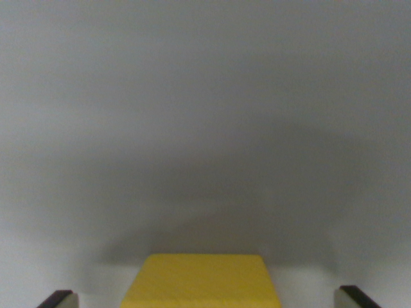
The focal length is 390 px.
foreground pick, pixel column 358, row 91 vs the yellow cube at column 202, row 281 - the yellow cube at column 202, row 281
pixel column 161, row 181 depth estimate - 14.5 cm
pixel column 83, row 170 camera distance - 14.5 cm
